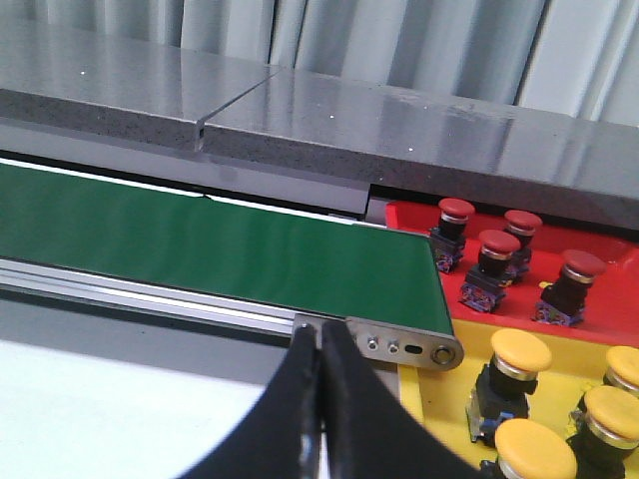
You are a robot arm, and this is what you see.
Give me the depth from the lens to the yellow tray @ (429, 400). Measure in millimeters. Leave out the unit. 366
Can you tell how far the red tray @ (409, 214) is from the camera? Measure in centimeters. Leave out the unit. 63.6
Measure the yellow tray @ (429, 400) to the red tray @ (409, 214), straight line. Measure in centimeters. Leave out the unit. 30.9
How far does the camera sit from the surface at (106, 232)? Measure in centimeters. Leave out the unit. 38.5
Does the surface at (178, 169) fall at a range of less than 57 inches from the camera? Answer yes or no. yes
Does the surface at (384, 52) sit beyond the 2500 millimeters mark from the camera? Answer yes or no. no
